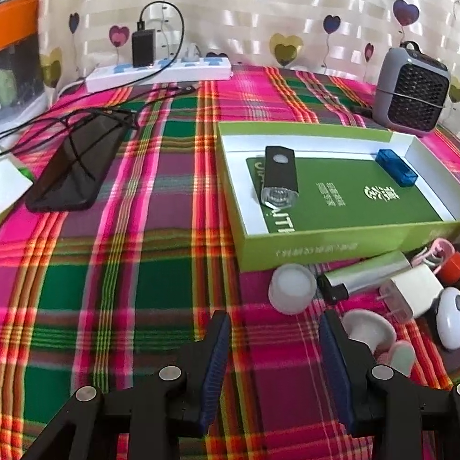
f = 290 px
Prompt: Copying the photo's arrangement of the silver lighter at [367, 277] and the white round cap at [292, 289] onto a shelf, which side would the white round cap at [292, 289] occupy, right or left?
Response: Left

Prompt: If a strip of tape covers one side edge of the picture far enough to hide the white charger plug at [411, 291] but not the black phone at [75, 170], which edge is it on: left or right?
Response: Right

Prompt: If a robot told to pick up whichever of the grey fan heater at [411, 91] or the power strip at [159, 67] is on the left grabbed the wrong one, which did it grab?
Response: The grey fan heater

Prompt: Mirror the photo across its vertical centre line. From the blue USB stick at [397, 165], which way is the white round cap at [292, 289] now, left or right?
Response: Right

Prompt: After mirroring the image left-to-right, would the silver lighter at [367, 277] sit to the right or left of the black flashlight at [280, 177]?
Response: Left

